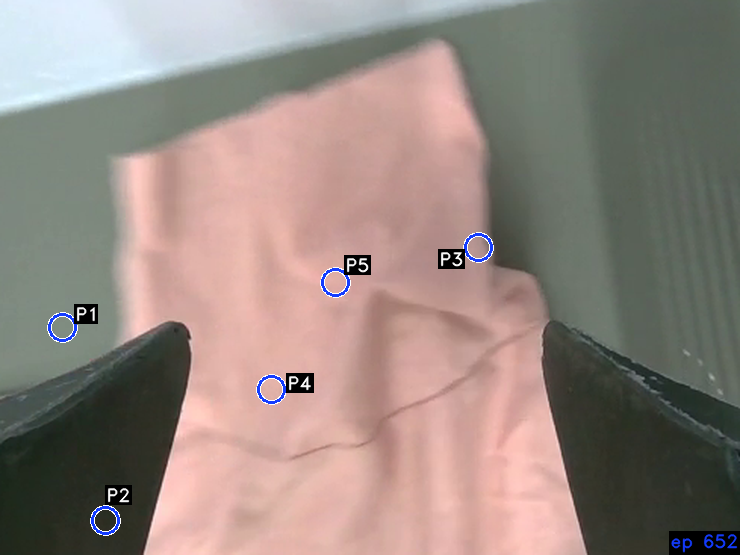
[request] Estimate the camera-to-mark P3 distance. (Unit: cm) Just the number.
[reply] 24.5
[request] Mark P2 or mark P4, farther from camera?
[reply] mark P4
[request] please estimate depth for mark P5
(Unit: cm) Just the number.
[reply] 25.9
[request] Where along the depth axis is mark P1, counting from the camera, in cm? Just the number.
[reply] 29.2
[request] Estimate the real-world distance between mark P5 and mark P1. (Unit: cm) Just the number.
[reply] 14.1
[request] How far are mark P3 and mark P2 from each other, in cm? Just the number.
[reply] 17.7
